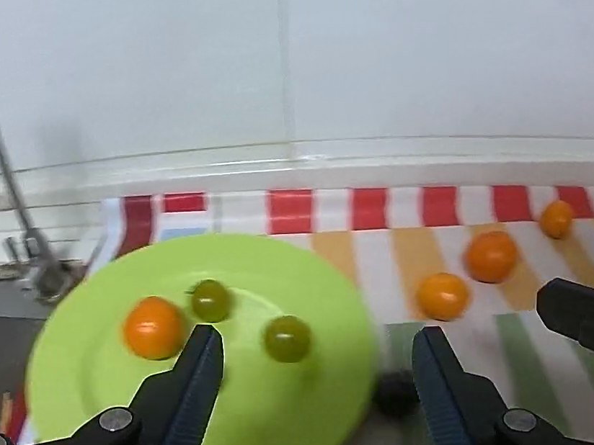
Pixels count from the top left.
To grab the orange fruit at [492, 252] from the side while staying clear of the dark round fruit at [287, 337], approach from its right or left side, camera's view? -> right
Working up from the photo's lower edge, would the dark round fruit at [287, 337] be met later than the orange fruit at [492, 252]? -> no
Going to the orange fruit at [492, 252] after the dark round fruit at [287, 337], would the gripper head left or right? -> right
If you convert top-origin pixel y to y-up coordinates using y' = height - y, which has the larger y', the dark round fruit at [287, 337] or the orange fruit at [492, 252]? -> the orange fruit
